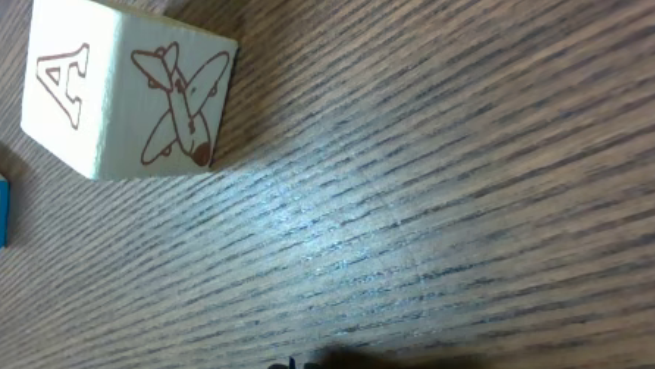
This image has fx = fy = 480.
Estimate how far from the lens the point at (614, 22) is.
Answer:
About 65 mm from the camera.
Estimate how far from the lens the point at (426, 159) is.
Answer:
About 80 mm from the camera.
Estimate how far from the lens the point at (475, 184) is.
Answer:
About 75 mm from the camera.
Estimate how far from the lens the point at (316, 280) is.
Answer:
About 93 mm from the camera.
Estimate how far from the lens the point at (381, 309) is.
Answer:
About 86 mm from the camera.
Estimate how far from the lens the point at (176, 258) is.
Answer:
About 117 mm from the camera.
